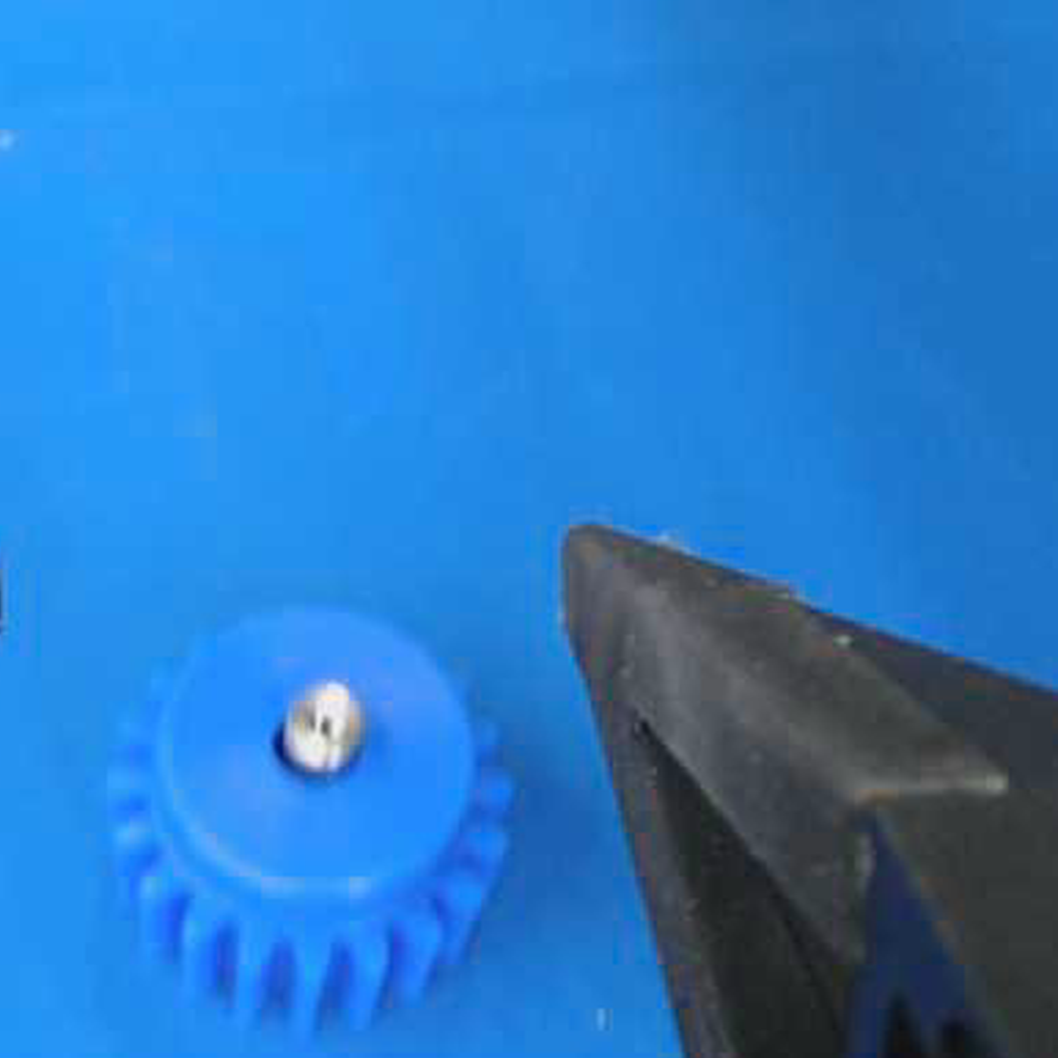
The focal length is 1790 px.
[request] Tell me how far into the scene the gear near [306, 845] sits, measured from the camera.
[reply] About 262 mm.
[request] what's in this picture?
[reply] A blue toothed gear with a metal pin in its center on a blue surface, with a dark gripper finger to its right.
[request] What does the shaft near [322, 729] measure across?
[reply] Approximately 12 mm.
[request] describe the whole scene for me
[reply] The background is a mostly bare, bright blue surface that gets darker toward the upper right. A blue gear sits at the lower left with a shiny metal pin in its center hole. A dark, pointed gripper finger comes in from the lower right, not touching the gear.
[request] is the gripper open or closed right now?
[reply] It looks open.
